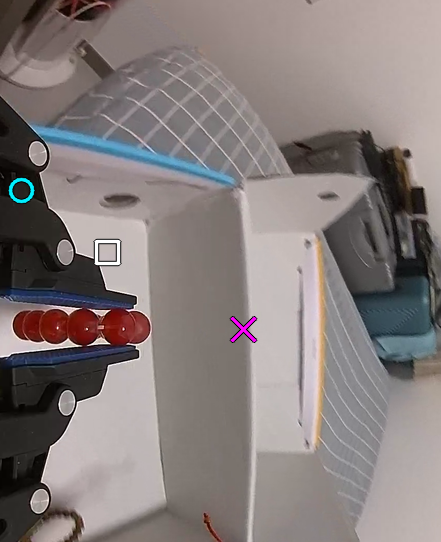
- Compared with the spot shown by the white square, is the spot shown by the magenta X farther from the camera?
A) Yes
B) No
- B)
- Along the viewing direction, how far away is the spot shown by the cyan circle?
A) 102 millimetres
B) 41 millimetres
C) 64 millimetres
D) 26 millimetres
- C)
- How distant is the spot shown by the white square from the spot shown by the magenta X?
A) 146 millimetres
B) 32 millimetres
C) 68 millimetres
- A)
